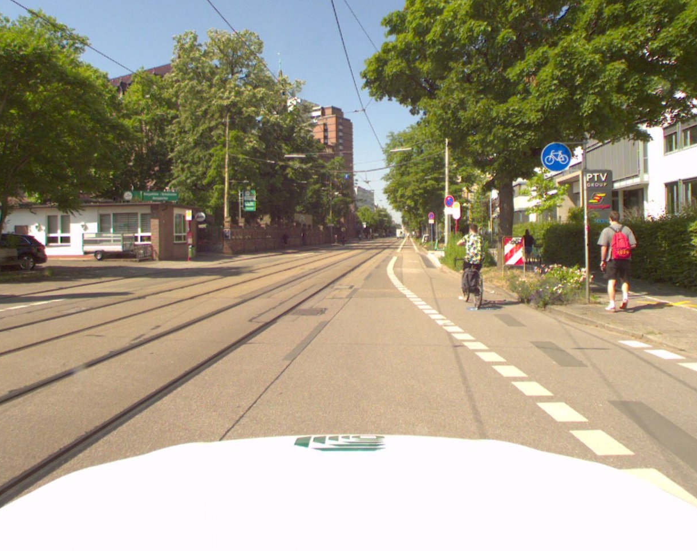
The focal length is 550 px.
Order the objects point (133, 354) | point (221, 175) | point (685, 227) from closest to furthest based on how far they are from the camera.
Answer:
point (133, 354)
point (685, 227)
point (221, 175)

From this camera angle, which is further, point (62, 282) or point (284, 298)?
point (62, 282)

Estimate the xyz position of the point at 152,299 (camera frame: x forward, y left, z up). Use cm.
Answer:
(1349, 485, -56)

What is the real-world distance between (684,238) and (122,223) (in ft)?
97.1

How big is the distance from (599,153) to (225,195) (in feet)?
96.7

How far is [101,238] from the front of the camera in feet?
102

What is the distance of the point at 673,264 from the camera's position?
13.8 m

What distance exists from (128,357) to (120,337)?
1.53m

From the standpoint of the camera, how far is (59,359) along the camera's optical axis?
6987mm

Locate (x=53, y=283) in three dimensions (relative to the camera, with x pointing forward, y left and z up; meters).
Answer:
(18.77, 10.18, -0.22)

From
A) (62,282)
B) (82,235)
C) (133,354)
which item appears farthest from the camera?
(82,235)

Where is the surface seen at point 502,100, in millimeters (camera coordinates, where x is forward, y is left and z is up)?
(13399, -3742, 4279)

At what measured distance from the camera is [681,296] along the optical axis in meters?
11.8

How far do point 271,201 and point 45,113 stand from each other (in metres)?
38.7

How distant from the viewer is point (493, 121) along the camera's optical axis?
12.2 m

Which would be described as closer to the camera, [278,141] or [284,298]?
[284,298]

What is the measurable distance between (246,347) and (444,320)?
11.9ft

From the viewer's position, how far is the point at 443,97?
1363 cm

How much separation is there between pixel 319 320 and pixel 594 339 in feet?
14.4

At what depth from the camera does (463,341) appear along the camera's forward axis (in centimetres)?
770

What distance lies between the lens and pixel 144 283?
18.5 m

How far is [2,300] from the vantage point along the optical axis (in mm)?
14140

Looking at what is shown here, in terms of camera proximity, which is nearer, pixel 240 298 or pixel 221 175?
pixel 240 298
